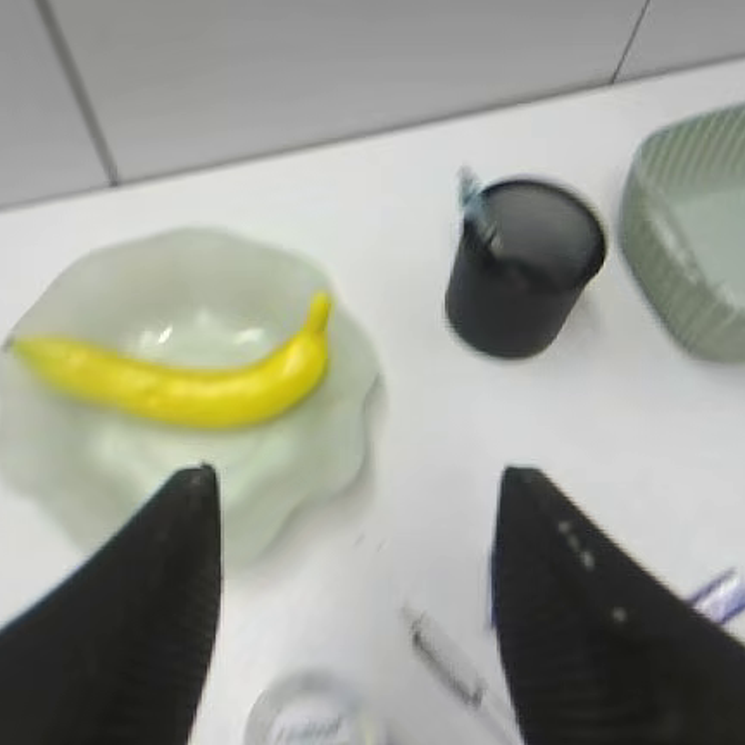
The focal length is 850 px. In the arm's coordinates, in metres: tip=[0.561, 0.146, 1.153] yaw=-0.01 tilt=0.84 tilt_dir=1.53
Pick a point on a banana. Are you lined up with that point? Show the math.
Banana: at (212, 399)
Going straight down, the gripper lands at: (322, 683)
Offset right in the image ≈ -0.066 m
Offset up in the image ≈ 0.149 m
Image right, in the arm's axes = (cos(yaw), sin(yaw)) = (cos(-0.01), sin(-0.01)) = (1.000, -0.010)
Image up, in the arm's axes = (-sin(yaw), cos(yaw)) = (0.010, 1.000)
Move = offset right · image right + offset up · image up = -0.066 · (1.000, -0.010) + 0.149 · (0.010, 1.000) = (-0.065, 0.150) m
New position = tip + move = (0.561, 0.146) + (-0.065, 0.150) = (0.496, 0.296) m
Distance to move = √((-0.065)² + 0.150²) = 0.163 m
Lined up (within 0.02 m)? 0.163 ≥ 0.02, so no
